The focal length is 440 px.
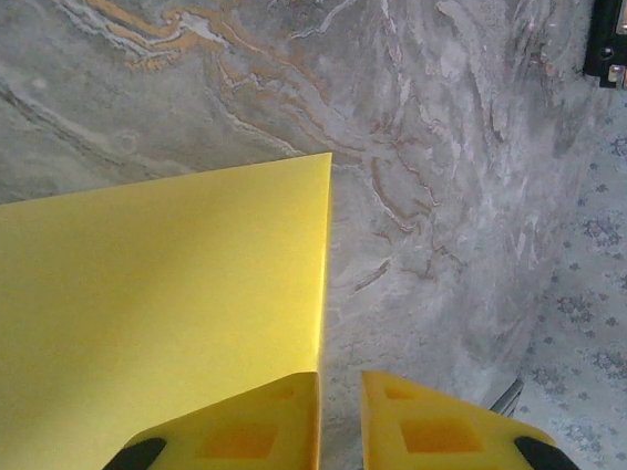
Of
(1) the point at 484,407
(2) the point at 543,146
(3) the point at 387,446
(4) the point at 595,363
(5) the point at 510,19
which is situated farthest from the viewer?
(4) the point at 595,363

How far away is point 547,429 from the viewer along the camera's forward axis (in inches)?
24.87

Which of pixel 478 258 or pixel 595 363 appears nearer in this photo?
pixel 478 258

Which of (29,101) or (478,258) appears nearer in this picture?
(29,101)

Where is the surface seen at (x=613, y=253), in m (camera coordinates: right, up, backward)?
(0.409, -0.026, -0.570)

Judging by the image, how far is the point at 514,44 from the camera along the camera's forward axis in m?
0.217

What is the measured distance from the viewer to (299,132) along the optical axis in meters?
0.118

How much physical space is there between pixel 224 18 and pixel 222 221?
0.047 meters

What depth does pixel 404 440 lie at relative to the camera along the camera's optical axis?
0.068 metres

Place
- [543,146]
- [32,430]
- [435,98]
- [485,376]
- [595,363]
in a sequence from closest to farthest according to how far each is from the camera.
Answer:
[32,430] → [435,98] → [543,146] → [485,376] → [595,363]

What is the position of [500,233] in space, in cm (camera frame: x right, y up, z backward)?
(13.2, 0.1, -30.0)

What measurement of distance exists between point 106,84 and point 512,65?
21.2 centimetres

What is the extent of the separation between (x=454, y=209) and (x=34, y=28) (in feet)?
0.633

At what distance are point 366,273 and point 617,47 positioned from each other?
29.9cm

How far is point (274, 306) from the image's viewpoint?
13.8 cm

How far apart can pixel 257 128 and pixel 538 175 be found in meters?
0.299

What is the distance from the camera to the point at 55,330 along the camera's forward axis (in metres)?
0.090

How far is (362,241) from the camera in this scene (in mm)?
161

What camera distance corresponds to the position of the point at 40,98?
0.233 ft

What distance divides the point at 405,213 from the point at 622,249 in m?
0.538

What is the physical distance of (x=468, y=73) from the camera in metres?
0.186

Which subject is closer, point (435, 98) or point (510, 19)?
point (435, 98)

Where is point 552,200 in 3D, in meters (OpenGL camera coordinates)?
(0.230, 0.033, -0.407)
